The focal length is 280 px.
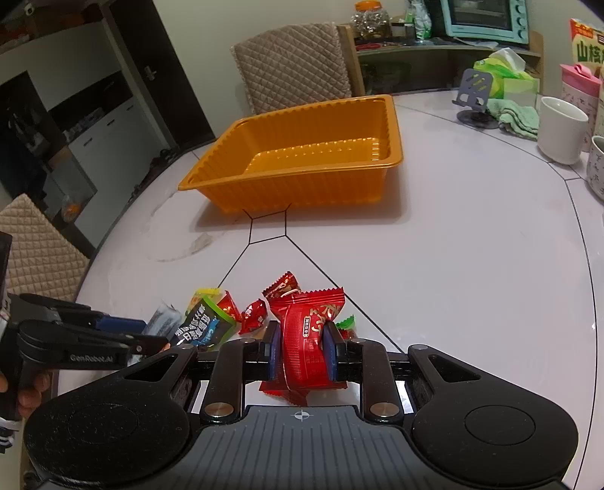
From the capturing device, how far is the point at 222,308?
246 millimetres

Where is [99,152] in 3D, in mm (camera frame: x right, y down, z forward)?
(-1742, -930, 1817)

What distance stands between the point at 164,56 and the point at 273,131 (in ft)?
9.472

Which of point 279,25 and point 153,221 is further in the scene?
point 279,25

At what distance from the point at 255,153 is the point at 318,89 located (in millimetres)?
758

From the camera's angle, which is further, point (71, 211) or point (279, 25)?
point (71, 211)

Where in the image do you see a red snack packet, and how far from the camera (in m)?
[308,339], 0.132 m

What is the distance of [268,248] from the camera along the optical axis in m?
0.314

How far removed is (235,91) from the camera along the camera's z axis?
1.210 metres

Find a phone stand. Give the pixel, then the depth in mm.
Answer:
[474, 98], 347 mm

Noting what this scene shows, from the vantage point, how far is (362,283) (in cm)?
25.1

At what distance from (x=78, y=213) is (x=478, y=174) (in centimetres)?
238.7

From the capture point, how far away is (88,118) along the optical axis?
1.793 meters

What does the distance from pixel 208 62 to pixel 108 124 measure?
5.226 ft

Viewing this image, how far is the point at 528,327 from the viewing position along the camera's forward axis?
0.566 feet

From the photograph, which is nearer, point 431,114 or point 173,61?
point 431,114

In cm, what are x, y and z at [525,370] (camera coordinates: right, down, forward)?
(17.1, 8.5, 15.3)

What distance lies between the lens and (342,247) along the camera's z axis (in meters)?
0.285

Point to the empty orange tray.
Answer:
(302, 166)

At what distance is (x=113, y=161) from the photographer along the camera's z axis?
199.1cm
